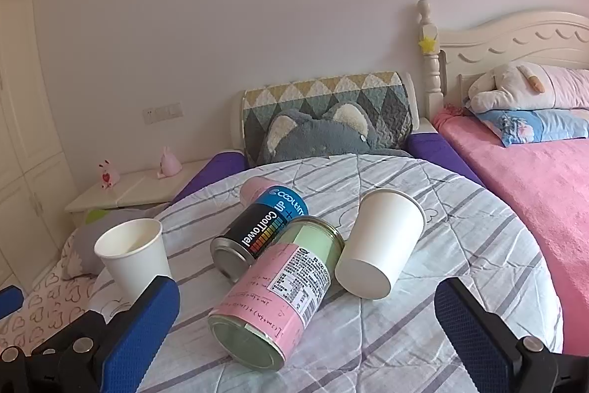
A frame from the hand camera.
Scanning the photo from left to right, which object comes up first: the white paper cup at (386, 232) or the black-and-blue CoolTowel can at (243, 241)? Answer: The black-and-blue CoolTowel can.
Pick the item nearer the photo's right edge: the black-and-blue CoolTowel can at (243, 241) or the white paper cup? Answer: The white paper cup.
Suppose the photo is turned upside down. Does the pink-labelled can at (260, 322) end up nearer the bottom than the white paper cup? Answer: No.
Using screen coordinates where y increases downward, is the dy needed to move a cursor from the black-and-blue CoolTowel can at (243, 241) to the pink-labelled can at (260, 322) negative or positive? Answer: Positive.
